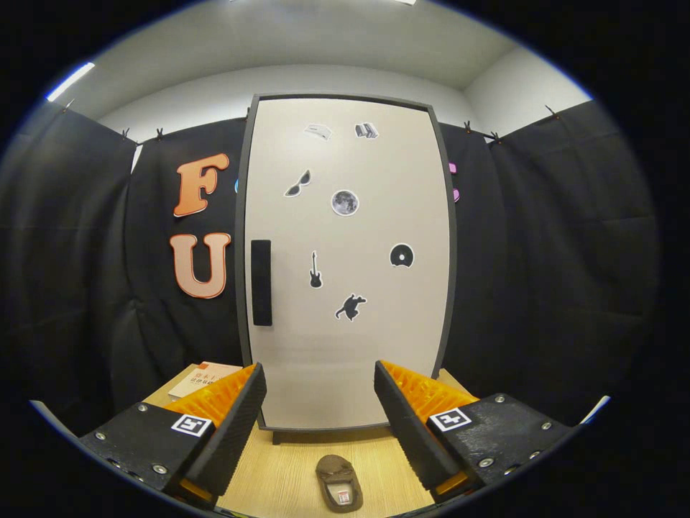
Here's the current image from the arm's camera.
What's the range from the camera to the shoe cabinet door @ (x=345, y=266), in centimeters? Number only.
37.4
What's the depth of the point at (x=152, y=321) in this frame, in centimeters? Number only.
87.1
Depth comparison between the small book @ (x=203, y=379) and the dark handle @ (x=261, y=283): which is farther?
small book
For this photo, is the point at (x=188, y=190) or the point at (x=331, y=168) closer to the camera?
point at (x=331, y=168)
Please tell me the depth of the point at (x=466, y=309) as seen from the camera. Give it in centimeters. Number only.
96.9
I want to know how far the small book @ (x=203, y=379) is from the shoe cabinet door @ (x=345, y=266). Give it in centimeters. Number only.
63.0
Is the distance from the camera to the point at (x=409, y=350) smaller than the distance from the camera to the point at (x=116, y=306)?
yes
